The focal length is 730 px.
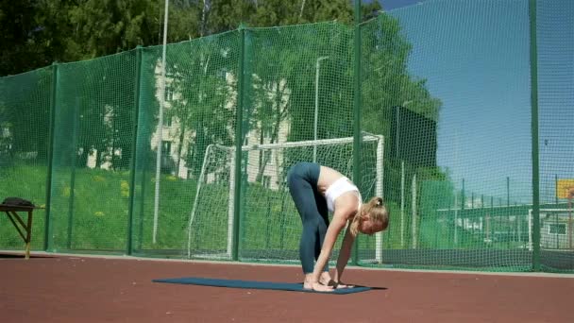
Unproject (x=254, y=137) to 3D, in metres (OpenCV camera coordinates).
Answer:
(-0.45, -0.33, 10.17)

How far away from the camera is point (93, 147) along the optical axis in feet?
38.2

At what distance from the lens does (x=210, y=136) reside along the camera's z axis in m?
10.4

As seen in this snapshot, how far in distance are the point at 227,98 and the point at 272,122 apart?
27.8 inches

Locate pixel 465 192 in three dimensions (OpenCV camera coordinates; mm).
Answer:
(2127, 365, 8734)

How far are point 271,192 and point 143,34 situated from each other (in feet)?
80.8

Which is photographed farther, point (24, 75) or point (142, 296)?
point (24, 75)

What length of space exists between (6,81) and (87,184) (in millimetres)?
3043

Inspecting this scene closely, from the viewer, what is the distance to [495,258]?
27.8 feet

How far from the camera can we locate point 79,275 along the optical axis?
22.8 feet

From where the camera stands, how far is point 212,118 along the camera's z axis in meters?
10.4

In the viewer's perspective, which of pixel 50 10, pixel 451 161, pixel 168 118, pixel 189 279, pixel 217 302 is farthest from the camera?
pixel 50 10

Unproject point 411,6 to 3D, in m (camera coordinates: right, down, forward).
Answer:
(1.49, -1.86, 8.82)

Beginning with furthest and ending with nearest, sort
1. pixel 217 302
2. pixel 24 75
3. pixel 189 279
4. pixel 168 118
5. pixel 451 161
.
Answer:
pixel 24 75 → pixel 168 118 → pixel 451 161 → pixel 189 279 → pixel 217 302

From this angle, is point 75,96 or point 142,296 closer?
point 142,296

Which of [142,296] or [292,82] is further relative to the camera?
[292,82]

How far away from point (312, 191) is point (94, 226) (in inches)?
270

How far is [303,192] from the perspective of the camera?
222 inches

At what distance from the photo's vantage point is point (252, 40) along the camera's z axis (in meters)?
10.1

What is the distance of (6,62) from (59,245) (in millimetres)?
14527

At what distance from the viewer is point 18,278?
253 inches

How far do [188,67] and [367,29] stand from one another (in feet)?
9.69

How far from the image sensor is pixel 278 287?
5.64 metres
